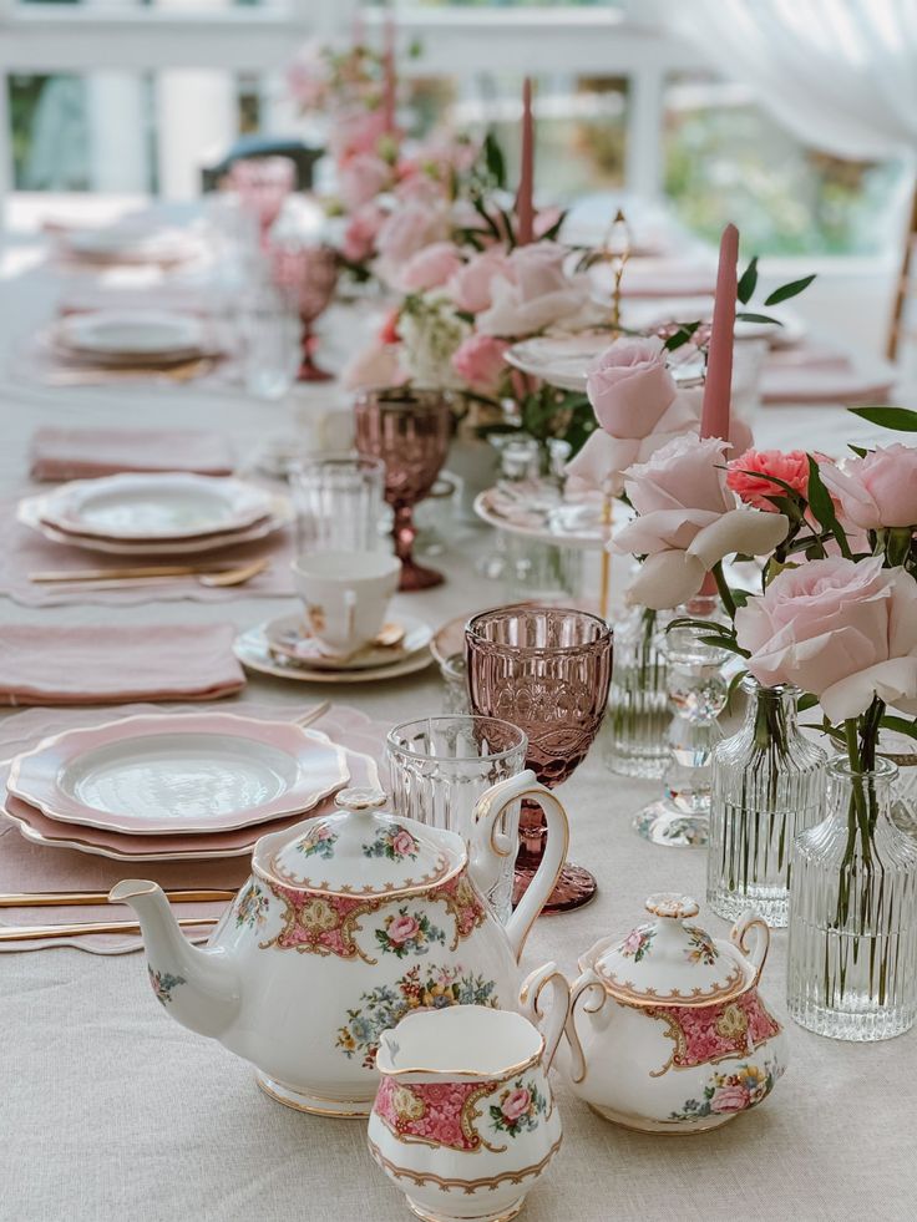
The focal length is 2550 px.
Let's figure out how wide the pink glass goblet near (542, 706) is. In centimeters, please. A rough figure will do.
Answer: 8 cm
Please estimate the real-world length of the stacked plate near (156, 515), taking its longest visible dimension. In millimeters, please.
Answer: 236 mm
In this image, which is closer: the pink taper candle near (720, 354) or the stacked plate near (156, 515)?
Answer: the pink taper candle
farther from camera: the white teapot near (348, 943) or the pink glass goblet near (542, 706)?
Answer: the pink glass goblet
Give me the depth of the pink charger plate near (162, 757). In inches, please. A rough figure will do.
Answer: 63 in
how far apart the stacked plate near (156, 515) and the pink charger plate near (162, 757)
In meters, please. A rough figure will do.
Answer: 0.62 m
